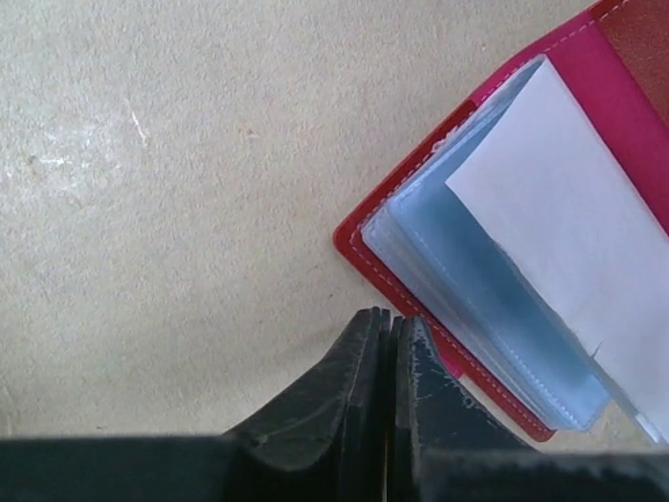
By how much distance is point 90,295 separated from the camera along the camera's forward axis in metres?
0.17

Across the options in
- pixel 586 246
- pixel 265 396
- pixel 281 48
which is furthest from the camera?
pixel 265 396

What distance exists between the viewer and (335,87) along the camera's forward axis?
16.2 cm

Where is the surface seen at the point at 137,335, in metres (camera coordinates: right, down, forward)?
(-0.054, 0.024, 0.175)

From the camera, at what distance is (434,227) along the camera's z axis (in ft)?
0.46

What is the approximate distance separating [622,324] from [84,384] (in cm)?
14.7

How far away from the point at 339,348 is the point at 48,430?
0.11 m

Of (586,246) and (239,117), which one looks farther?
(239,117)

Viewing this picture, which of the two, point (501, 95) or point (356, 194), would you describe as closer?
point (501, 95)

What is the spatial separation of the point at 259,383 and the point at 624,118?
130 mm

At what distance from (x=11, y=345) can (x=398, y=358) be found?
0.381ft

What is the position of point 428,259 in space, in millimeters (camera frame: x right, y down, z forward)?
(24, 2, 150)

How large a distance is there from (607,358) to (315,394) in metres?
0.08

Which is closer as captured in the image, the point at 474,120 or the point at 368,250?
the point at 474,120

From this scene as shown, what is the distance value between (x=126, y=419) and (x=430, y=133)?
12.1 centimetres

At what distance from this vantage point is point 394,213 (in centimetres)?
14.7

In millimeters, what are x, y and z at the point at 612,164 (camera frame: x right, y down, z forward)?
(76, -23, 149)

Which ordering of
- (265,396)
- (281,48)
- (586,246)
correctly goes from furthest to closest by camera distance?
(265,396) → (281,48) → (586,246)

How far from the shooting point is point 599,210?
14.2cm

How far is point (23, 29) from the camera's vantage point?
0.498ft

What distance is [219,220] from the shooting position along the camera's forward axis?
16.9 centimetres

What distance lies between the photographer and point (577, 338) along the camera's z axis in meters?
0.13

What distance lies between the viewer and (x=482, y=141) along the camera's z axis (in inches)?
4.96
